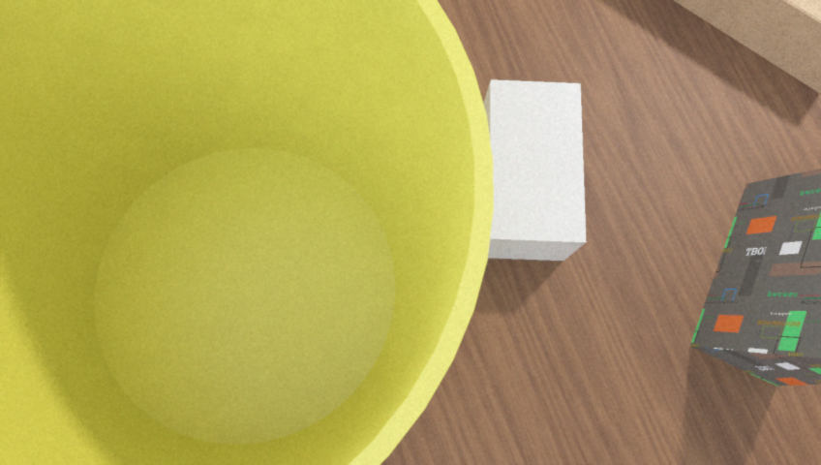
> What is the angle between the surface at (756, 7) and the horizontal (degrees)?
90 deg
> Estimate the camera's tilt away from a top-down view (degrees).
15 deg
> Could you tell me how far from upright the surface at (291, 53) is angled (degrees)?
5 deg
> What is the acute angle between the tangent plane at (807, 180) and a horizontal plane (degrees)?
70 deg
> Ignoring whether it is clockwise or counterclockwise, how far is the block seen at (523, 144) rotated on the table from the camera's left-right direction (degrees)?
88 deg
